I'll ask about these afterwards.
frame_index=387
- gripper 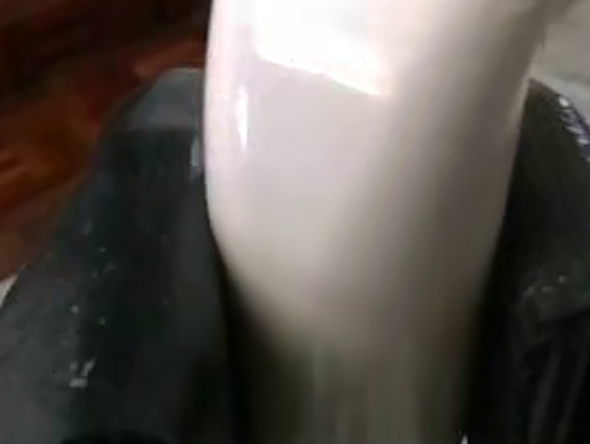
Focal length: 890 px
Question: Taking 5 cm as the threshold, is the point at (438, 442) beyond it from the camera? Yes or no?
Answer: Yes

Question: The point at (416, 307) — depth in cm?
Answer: 6.2 cm

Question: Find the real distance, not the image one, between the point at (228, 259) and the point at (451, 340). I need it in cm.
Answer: 1.7 cm

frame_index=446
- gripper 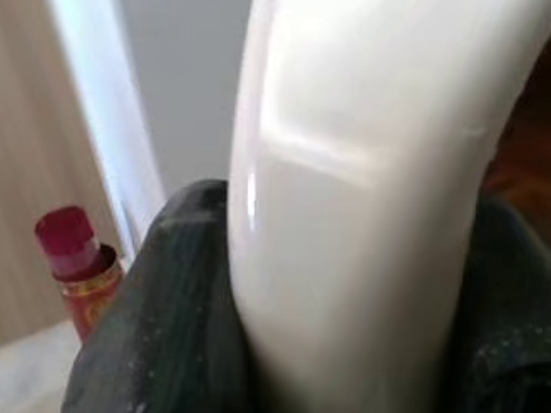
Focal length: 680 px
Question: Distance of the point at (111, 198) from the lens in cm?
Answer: 109.1 cm

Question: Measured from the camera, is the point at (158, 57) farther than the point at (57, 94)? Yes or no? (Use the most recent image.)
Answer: No

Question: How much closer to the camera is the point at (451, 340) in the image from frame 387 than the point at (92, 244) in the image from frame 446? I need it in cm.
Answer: 91.6 cm

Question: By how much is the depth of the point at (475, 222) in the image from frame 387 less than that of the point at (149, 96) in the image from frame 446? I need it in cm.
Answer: 59.6 cm

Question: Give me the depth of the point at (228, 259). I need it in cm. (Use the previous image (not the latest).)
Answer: 6.5 cm

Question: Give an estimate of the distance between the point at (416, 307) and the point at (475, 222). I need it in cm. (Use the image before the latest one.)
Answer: 0.7 cm

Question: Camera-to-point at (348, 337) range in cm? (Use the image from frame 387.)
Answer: 6.3 cm

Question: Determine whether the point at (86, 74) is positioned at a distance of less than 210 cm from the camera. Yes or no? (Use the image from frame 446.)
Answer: Yes

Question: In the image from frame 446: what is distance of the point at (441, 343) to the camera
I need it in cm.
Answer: 6.2 cm

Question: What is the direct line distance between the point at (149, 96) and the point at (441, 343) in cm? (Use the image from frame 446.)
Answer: 62.4 cm

